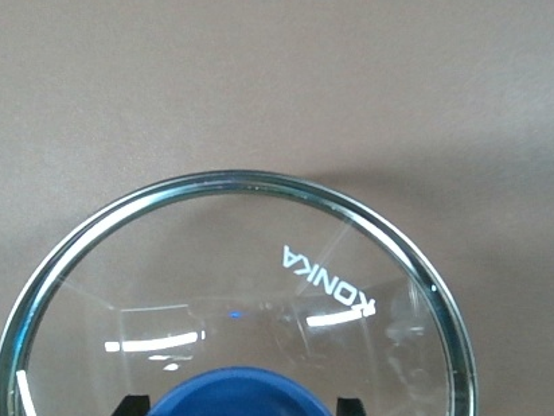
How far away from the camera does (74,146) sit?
0.27 metres

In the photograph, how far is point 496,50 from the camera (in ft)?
0.89

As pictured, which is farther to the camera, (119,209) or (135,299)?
(135,299)

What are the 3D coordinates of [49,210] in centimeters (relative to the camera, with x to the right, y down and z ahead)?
(-12.0, 0.2, 27.4)

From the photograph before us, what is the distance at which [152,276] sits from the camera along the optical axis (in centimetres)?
26.5

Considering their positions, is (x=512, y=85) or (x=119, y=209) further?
(x=512, y=85)

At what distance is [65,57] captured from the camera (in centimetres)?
27.1

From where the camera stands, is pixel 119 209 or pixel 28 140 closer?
pixel 119 209

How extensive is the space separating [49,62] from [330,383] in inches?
8.62

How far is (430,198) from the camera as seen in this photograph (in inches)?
10.78

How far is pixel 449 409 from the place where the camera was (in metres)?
0.19

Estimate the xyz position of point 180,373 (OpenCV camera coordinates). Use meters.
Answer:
(-0.050, 0.086, 0.266)

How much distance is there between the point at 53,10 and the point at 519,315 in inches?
11.46

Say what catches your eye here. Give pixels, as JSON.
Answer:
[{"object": "clear glass lid", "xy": [244, 280]}]

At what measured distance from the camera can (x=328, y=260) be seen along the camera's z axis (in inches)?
10.19

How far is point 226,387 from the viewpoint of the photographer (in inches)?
5.36

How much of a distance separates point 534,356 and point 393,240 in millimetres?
151
